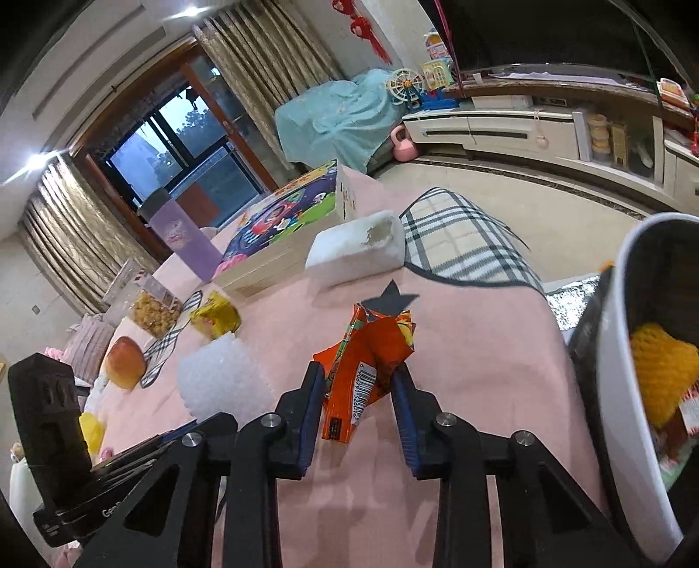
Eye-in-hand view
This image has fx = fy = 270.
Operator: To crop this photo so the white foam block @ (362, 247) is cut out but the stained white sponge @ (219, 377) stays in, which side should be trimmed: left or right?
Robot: right
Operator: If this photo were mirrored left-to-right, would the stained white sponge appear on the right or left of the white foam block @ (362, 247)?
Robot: right
